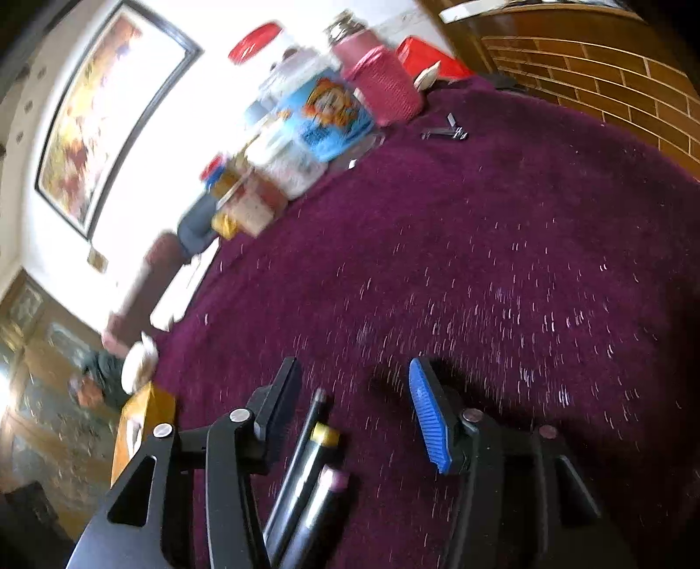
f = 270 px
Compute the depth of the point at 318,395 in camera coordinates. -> The image puts the point at 318,395 at a depth of 15.0 centimetres.
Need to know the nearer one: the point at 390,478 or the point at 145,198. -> For the point at 390,478 versus the point at 145,198, closer to the camera is the point at 390,478.
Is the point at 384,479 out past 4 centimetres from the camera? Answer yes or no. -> yes
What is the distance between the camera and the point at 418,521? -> The point at 418,521 lies at roughly 8.1 centimetres from the camera.
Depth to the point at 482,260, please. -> The point at 482,260 sits 13.6 centimetres from the camera.
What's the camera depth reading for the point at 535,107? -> The distance between the lens and the point at 535,107 is 10.6 centimetres.
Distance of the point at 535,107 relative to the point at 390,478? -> The point at 390,478 and the point at 535,107 are 22.2 centimetres apart.
